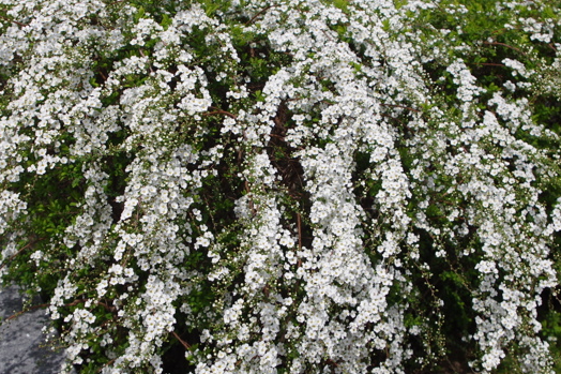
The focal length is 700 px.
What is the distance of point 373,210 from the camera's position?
2.82m

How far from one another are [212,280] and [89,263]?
1.35 ft

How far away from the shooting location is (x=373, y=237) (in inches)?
93.1

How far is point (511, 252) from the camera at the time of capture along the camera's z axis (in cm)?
236

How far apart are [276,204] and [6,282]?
3.73 feet

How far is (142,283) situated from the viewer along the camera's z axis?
2.67 metres

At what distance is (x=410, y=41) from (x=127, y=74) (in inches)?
45.9

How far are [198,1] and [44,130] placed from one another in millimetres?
909

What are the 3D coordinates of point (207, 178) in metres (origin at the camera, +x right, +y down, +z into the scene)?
(-0.26, -0.03, 2.52)

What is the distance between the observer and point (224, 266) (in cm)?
225

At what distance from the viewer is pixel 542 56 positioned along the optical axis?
3.38m

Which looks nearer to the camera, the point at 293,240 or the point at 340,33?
the point at 293,240

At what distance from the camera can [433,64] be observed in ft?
9.78

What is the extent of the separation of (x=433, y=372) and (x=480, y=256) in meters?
0.83

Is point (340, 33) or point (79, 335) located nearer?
point (79, 335)

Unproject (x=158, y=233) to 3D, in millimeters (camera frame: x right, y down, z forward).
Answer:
(-380, 143, 2185)

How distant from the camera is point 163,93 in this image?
232 cm

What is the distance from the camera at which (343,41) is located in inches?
111

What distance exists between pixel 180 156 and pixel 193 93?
26 centimetres

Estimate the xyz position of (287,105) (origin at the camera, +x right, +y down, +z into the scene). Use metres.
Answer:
(0.02, -0.30, 2.61)
